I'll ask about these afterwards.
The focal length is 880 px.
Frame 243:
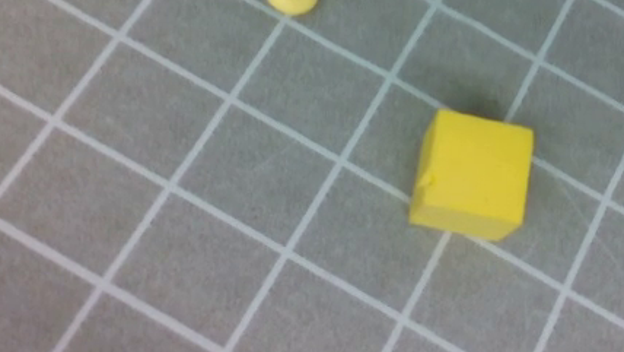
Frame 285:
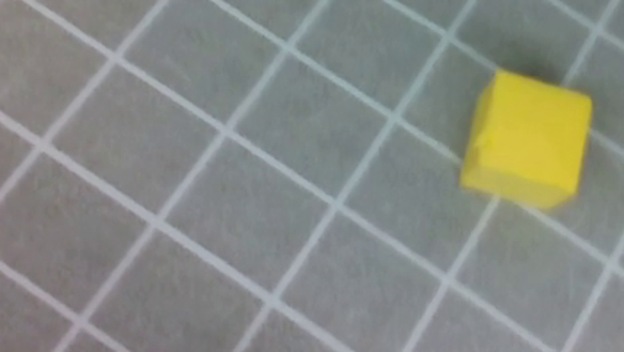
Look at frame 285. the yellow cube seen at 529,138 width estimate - 1.6 inches
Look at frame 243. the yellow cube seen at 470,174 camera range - 12.2 inches
